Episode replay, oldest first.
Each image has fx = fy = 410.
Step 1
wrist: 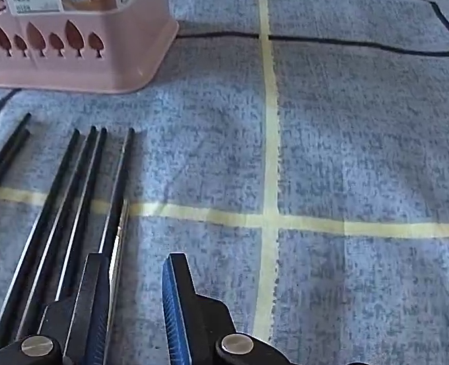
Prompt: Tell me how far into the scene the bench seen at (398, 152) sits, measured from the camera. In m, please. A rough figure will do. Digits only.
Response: 0.19

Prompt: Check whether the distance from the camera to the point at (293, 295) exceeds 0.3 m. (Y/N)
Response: N

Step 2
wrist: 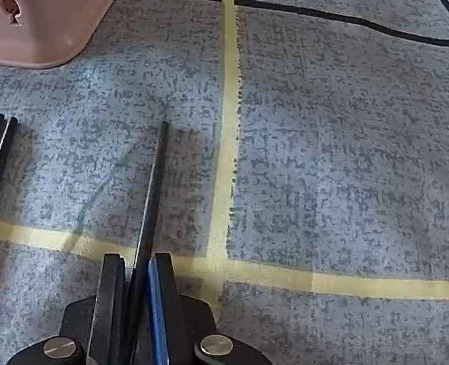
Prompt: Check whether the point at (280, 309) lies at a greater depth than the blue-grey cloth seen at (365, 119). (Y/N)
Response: N

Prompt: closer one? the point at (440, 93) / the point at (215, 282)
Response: point at (215, 282)

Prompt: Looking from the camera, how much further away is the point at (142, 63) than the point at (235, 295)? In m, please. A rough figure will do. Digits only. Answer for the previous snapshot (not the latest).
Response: 0.09

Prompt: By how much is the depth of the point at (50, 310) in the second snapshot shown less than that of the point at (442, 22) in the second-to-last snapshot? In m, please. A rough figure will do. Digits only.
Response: 0.18

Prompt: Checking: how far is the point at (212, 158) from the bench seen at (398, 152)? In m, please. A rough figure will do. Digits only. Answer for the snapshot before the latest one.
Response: 0.10

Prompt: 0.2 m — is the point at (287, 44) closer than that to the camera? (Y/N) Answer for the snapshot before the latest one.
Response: N

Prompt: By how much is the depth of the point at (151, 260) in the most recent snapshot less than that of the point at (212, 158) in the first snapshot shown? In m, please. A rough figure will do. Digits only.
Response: 0.08

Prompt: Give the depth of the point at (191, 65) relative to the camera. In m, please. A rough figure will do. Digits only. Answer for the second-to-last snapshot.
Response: 0.25

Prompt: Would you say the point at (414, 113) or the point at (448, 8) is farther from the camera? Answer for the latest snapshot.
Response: point at (448, 8)

